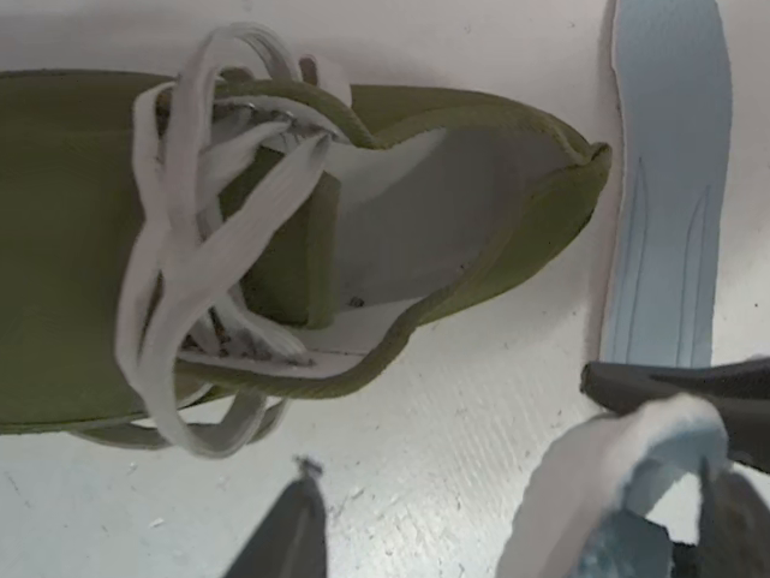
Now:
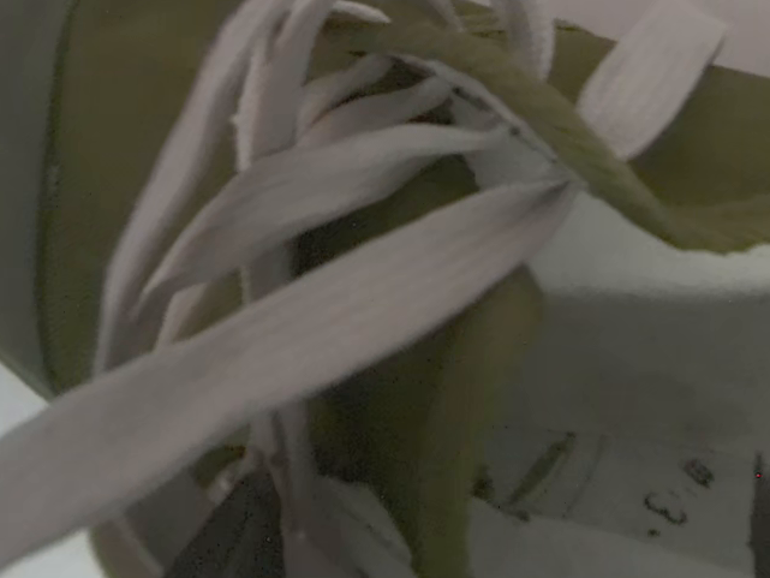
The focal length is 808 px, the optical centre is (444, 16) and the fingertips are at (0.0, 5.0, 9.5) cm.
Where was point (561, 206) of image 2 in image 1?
[325, 145]
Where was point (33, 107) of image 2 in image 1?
out of view
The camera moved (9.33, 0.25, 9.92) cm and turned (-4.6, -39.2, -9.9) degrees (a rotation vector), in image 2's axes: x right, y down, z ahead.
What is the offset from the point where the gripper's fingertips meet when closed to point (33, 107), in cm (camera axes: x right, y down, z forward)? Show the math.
Same point in image 1: out of view, so can't triangulate
Estimated depth ≈ 16.1 cm
Right of the camera ≈ -8.3 cm
Down from the camera ≈ 1.7 cm
Offset = (right, down, depth) - fingertips = (-8.3, 1.7, 16.1) - (0.0, 5.0, 9.5) = (-8.3, -3.3, 6.6) cm
Would the fingertips close on that exact spot? no
